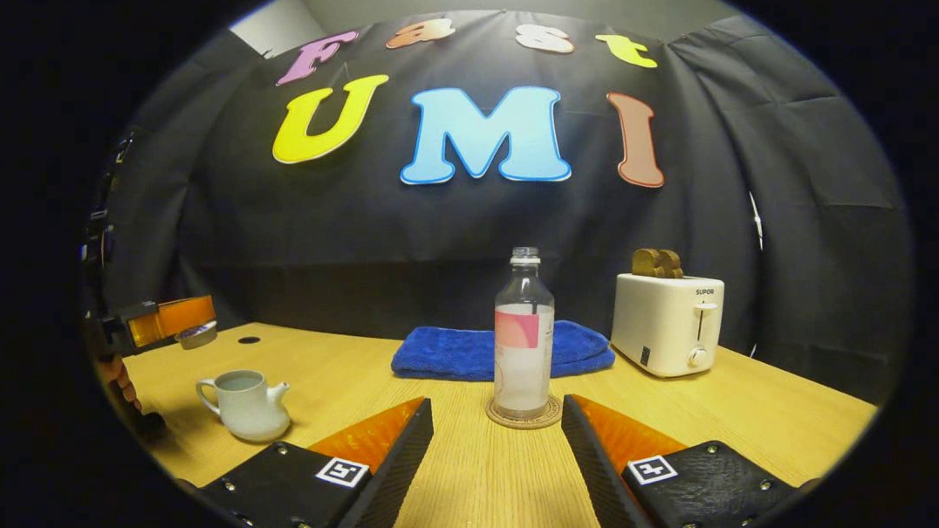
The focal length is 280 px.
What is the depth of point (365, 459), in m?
0.075
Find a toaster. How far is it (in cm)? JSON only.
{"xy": [666, 307], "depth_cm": 33.1}
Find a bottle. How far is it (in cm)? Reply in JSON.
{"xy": [523, 303], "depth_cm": 25.1}
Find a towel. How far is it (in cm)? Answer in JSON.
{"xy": [442, 353], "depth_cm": 40.9}
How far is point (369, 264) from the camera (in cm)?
53.3
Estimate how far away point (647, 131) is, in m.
0.560
